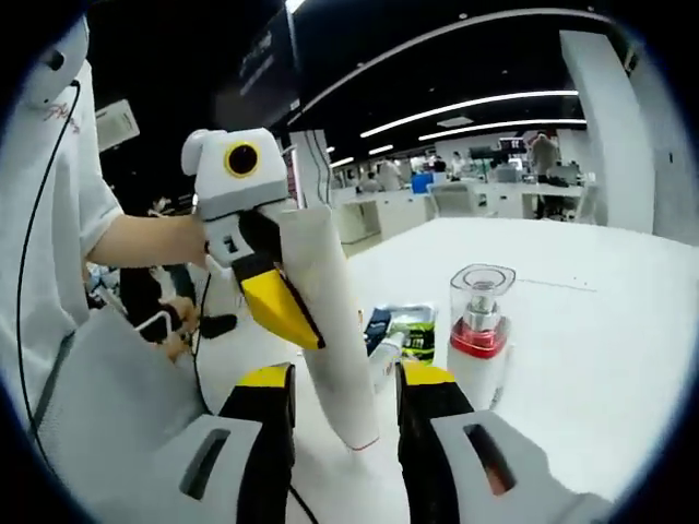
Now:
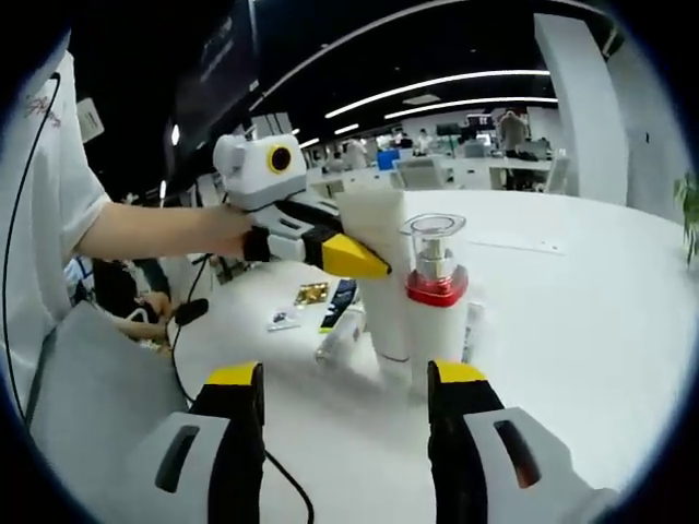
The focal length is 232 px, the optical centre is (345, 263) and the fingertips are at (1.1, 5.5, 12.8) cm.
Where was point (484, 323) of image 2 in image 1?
[513, 361]
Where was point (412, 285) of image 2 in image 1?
[457, 335]
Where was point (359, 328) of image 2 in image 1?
[392, 364]
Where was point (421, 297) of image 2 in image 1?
[465, 348]
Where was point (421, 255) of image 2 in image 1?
[468, 308]
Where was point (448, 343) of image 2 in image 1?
[484, 390]
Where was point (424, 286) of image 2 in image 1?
[468, 338]
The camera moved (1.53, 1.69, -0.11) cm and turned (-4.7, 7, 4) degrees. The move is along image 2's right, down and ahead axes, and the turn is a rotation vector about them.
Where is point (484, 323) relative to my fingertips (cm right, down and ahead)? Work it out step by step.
Match in image 1: (513, 361)
Lens distortion: too large to triangulate
Depth by eye ≈ 25.2 cm
Right of the camera ≈ 17.9 cm
Down from the camera ≈ 7.7 cm
From the fingertips = (right, down, depth) − fingertips = (17.9, 7.7, 25.2) − (1.1, 5.5, 12.8) = (16.8, 2.2, 12.4) cm
Between the fingers? no
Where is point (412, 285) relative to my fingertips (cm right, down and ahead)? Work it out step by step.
Match in image 1: (457, 335)
Lens distortion: too large to triangulate
Depth by eye ≈ 14.9 cm
Right of the camera ≈ 4.5 cm
Down from the camera ≈ 1.5 cm
From the fingertips = (right, down, depth) − fingertips = (4.5, 1.5, 14.9) − (1.1, 5.5, 12.8) = (3.4, -4.0, 2.1) cm
Between the fingers? no
